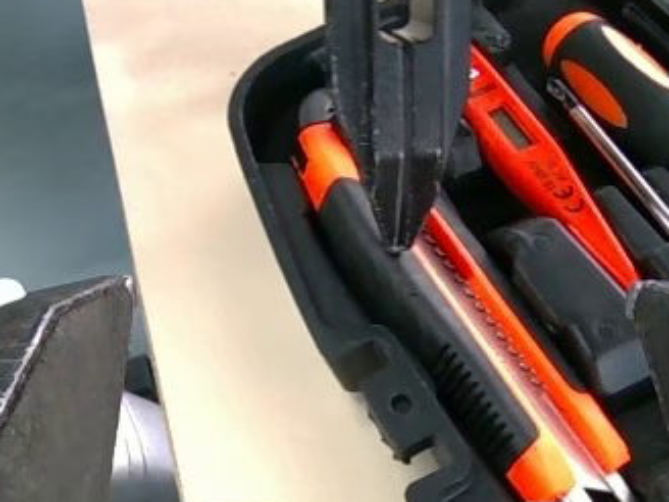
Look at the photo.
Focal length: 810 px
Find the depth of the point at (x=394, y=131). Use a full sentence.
The photo places the point at (x=394, y=131) at a depth of 186 millimeters.
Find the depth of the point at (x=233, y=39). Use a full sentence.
The photo places the point at (x=233, y=39) at a depth of 291 millimeters.
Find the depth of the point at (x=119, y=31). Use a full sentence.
The photo places the point at (x=119, y=31) at a depth of 301 millimeters.
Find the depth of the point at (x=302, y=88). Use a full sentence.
The photo places the point at (x=302, y=88) at a depth of 254 millimeters.
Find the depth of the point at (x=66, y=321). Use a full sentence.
The photo places the point at (x=66, y=321) at a depth of 79 millimeters.
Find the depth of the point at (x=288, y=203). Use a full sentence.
The photo places the point at (x=288, y=203) at a depth of 230 millimeters.
